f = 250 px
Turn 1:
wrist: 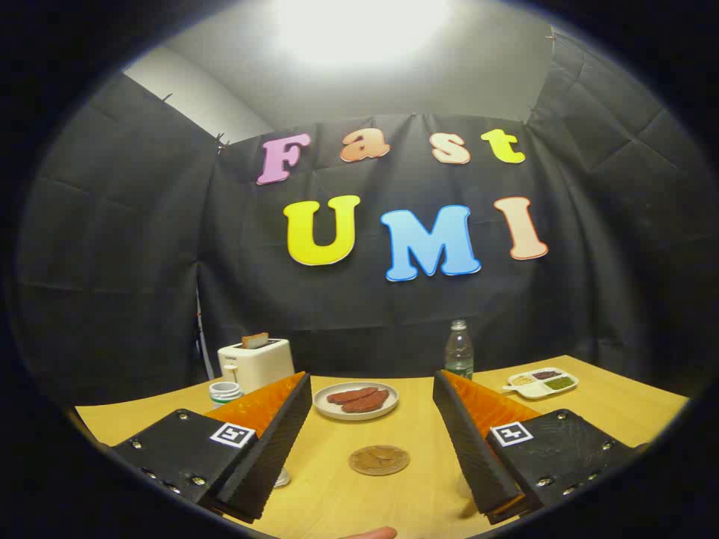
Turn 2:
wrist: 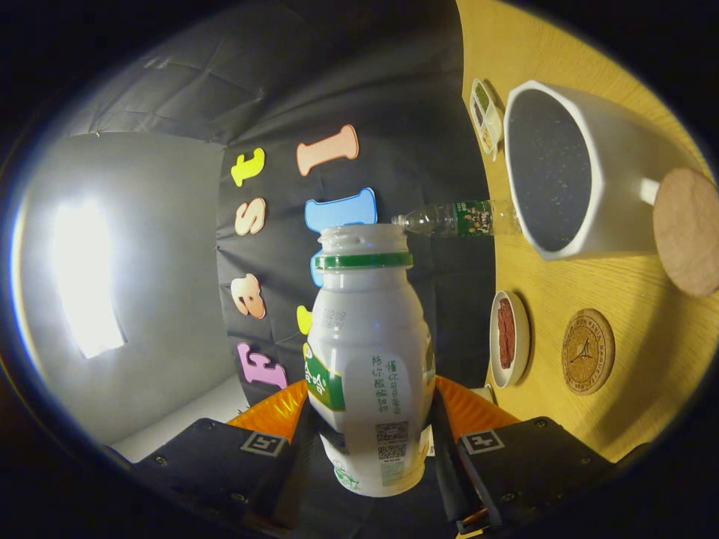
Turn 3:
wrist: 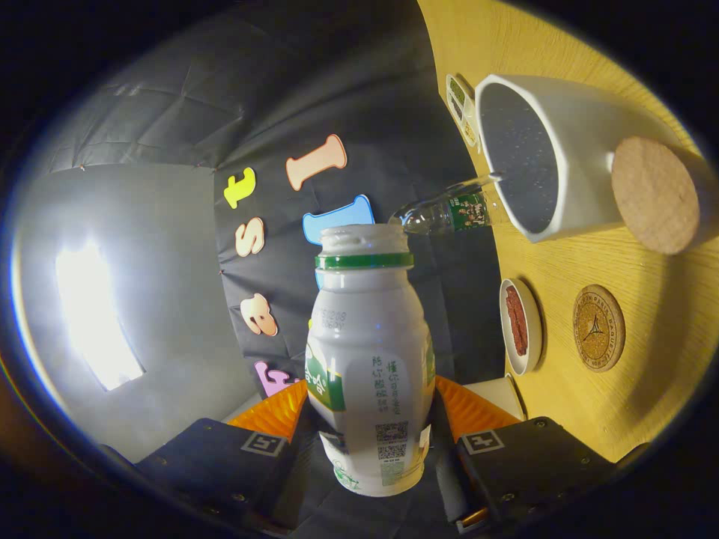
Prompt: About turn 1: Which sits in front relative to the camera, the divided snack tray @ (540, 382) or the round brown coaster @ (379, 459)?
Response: the round brown coaster

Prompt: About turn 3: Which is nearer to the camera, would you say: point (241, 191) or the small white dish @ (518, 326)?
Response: the small white dish @ (518, 326)

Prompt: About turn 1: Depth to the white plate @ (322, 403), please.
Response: 46.5 centimetres

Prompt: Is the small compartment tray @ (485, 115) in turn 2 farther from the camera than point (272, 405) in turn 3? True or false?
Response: true

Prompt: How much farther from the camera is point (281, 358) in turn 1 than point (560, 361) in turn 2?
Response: 38.8 centimetres

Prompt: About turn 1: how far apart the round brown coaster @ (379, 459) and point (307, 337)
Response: 62.9 centimetres

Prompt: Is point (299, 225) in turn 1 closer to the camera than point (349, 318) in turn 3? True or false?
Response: false

